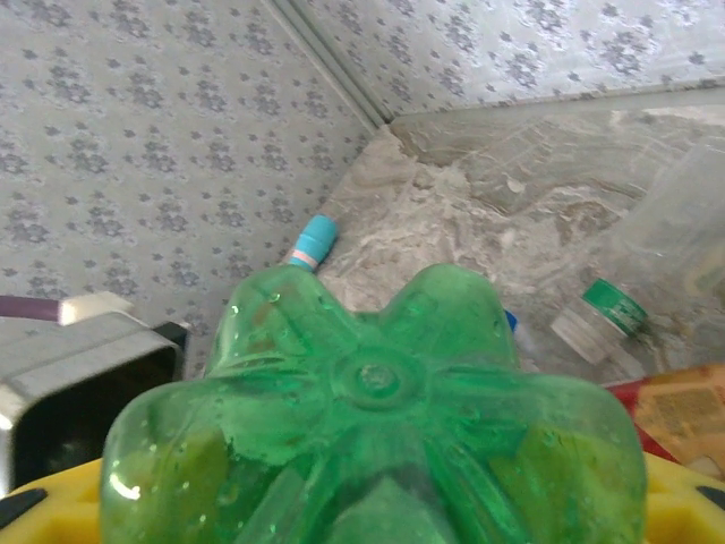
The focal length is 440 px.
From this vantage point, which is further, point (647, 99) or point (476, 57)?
point (476, 57)

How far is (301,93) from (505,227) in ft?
1.436

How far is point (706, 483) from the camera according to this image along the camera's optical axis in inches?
2.52

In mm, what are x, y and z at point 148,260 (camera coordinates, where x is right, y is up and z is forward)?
(-312, 18, 639)

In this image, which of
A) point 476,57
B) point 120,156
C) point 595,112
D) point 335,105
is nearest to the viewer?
point 595,112

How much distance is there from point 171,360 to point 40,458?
0.036 meters

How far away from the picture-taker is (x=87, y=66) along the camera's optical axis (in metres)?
0.548

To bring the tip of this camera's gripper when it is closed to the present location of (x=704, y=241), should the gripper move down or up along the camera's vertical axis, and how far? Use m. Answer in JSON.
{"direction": "up", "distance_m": 0.054}

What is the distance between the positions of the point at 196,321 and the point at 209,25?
0.434m

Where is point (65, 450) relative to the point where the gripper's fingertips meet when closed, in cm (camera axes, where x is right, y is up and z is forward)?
(-7.2, -0.7, 1.0)

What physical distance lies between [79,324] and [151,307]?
599 mm

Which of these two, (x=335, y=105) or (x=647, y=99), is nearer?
(x=647, y=99)

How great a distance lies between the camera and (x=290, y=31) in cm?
67.6

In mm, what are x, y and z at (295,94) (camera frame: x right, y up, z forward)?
(-110, 285, 706)

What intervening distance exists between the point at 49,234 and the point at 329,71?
0.473 m

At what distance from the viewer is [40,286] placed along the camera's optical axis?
57.0cm

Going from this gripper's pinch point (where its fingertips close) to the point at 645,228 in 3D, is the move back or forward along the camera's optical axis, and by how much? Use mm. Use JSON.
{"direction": "forward", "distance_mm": 194}

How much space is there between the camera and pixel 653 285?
0.900ft

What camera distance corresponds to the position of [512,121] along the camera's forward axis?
53.1 centimetres

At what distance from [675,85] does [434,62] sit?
0.293 m

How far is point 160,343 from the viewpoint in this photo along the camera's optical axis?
0.117 meters

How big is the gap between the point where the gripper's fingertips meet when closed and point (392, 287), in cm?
40.7

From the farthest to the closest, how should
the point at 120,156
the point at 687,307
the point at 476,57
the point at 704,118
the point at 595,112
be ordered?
1. the point at 120,156
2. the point at 476,57
3. the point at 595,112
4. the point at 704,118
5. the point at 687,307

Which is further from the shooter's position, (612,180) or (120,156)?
(120,156)

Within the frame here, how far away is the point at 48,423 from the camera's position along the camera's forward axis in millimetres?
99

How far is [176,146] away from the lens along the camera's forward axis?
62.6cm

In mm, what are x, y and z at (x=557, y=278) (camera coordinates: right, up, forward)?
(163, -5, 371)
